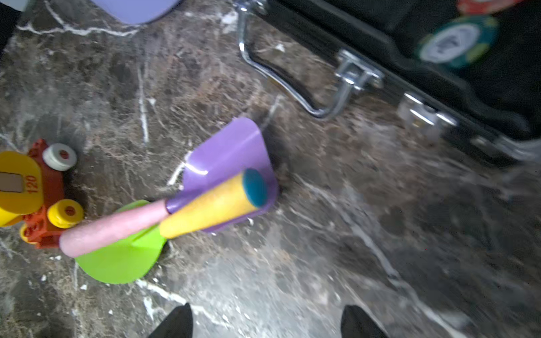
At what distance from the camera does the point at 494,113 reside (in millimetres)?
114

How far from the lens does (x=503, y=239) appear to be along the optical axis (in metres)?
0.131

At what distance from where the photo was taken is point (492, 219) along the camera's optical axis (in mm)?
135

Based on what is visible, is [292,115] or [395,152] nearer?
[395,152]

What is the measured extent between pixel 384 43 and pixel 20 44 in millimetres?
520

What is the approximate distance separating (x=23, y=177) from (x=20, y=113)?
0.175 m

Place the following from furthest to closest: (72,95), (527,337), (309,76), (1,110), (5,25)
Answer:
1. (5,25)
2. (1,110)
3. (72,95)
4. (309,76)
5. (527,337)

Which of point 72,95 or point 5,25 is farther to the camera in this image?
point 5,25

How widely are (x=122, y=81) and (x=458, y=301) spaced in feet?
1.160

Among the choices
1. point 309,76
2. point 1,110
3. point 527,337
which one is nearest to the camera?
point 527,337

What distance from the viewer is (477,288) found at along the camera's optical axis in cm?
13.0

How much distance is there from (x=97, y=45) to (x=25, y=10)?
21.3 centimetres

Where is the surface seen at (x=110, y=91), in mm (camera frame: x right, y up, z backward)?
(-189, 84, -266)

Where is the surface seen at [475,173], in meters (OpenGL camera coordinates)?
(0.126, -0.003, -0.142)

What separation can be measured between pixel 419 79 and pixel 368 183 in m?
0.064

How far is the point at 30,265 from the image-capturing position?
255 millimetres

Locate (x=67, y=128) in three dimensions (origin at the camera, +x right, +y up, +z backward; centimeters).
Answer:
(-25.6, 4.7, -27.9)

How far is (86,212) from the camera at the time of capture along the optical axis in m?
0.242

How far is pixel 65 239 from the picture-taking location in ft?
0.619

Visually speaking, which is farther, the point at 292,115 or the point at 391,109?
the point at 292,115

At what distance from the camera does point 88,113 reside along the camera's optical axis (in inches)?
10.68

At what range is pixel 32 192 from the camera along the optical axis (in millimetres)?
219

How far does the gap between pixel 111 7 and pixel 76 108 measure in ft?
0.415
